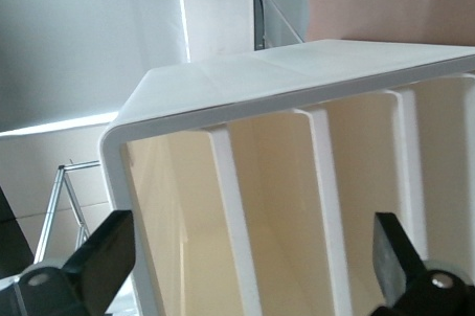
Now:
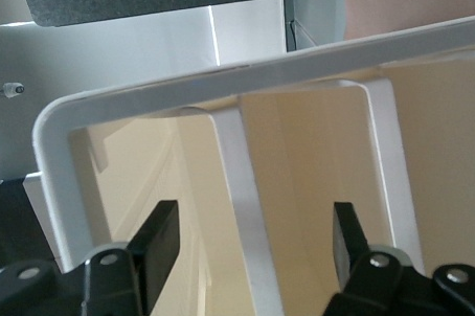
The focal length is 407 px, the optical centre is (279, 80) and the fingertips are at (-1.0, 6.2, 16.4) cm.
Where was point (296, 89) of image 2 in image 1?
[265, 116]
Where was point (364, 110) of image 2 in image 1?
[309, 128]
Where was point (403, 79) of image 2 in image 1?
[335, 106]
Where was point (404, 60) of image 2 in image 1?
[335, 98]
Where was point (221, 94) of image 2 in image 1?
[217, 121]
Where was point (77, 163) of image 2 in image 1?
[124, 163]
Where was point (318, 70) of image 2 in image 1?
[279, 105]
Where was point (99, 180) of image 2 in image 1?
[132, 171]
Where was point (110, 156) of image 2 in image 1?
[135, 155]
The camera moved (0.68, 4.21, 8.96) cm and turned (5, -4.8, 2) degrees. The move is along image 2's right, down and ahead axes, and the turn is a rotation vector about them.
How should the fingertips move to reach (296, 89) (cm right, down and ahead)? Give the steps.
In image 1: (265, 116)
Lens distortion: small
With the camera's turn undone = (265, 116) rotated by (-5, 4.8, -2) degrees = (301, 152)
Disparity in y = 152 - 89 = 63 px
Pixels from centre = 152 - 80 = 72 px
Depth = (focal length · move down - pixels from centre · move ahead) / disparity = (407 · 4.21 - 72 · 8.96) / 63 = (1713.47 - 645.12) / 63 = 1068.35 / 63 = 17.0 cm
Right of the camera = (x - centre x) · depth / focal length = (296 - 279) · 17.0 / 407 = 0.7 cm
Down from the camera = (y - centre y) · depth / focal length = (89 - 80) · 17.0 / 407 = 0.4 cm
From the fingertips = (right, down, depth) - fingertips = (0.7, 0.4, 17.0) - (-1.0, 6.2, 16.4) = (1.7, -5.8, 0.6) cm
Between the fingers? no
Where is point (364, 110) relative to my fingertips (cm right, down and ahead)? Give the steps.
In image 1: (309, 128)
Lens distortion: small
With the camera's turn undone = (309, 128) rotated by (-5, 4.8, -2) degrees = (347, 163)
Disparity in y = 163 - 110 = 53 px
Pixels from centre = 163 - 80 = 83 px
Depth = (focal length · move down - pixels from centre · move ahead) / disparity = (407 · 4.21 - 83 · 8.96) / 53 = (1713.47 - 743.68) / 53 = 969.79 / 53 = 18.3 cm
Right of the camera = (x - centre x) · depth / focal length = (364 - 279) · 18.3 / 407 = 3.8 cm
Down from the camera = (y - centre y) · depth / focal length = (110 - 80) · 18.3 / 407 = 1.3 cm
From the fingertips = (right, down, depth) - fingertips = (3.8, 1.3, 18.3) - (-1.0, 6.2, 16.4) = (4.8, -4.9, 1.9) cm
Between the fingers? no
